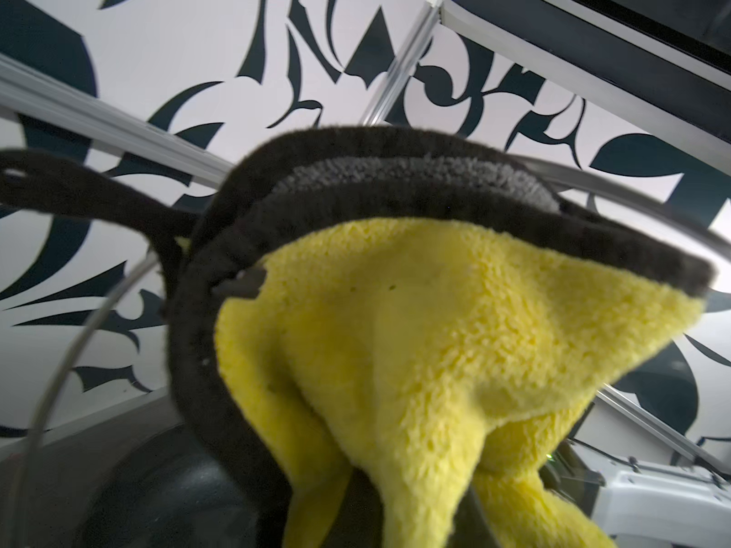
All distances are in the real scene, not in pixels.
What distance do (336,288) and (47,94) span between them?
0.367 meters

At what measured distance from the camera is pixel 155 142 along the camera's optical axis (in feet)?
1.249

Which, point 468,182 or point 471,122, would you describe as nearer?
point 468,182

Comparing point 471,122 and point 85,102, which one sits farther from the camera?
point 471,122

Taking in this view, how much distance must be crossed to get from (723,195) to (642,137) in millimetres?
188

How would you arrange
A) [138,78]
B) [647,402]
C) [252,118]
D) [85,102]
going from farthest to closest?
[647,402], [252,118], [138,78], [85,102]

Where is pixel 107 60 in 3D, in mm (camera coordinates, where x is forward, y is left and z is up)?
(330, 253, 199)

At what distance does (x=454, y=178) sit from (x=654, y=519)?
38.0cm

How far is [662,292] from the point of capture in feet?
0.157

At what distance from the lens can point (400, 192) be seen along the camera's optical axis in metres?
0.063

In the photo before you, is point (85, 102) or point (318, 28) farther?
point (318, 28)

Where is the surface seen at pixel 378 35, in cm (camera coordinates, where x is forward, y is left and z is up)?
(63.9, -3.2, 47.8)

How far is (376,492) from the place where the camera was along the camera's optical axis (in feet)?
0.212

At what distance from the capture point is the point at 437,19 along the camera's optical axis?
2.370 ft

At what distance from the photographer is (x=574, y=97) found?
618 mm

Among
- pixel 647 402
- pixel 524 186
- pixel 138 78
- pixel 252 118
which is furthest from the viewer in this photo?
pixel 647 402

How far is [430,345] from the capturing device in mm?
59

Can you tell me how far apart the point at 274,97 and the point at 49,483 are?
0.574 meters

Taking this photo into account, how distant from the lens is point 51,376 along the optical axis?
18.42 inches

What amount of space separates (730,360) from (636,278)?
0.838m

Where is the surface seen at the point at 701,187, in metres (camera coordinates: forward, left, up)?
(0.540, -0.689, 0.167)

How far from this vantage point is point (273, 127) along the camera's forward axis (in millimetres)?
546

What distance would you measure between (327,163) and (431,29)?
0.871m
